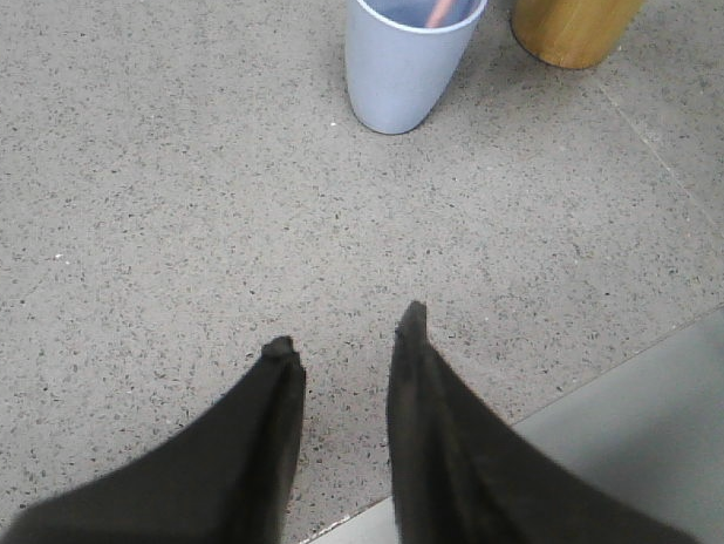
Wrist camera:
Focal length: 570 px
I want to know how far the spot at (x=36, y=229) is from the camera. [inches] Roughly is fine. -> Somewhere near 13 in.
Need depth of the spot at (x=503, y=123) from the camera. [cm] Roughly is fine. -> 41 cm.
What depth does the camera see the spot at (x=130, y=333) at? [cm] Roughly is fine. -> Roughly 32 cm.
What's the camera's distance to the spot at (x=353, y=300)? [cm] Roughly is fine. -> I'd say 34 cm.
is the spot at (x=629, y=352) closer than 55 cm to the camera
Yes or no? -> Yes
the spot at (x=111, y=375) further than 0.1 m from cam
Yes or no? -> Yes
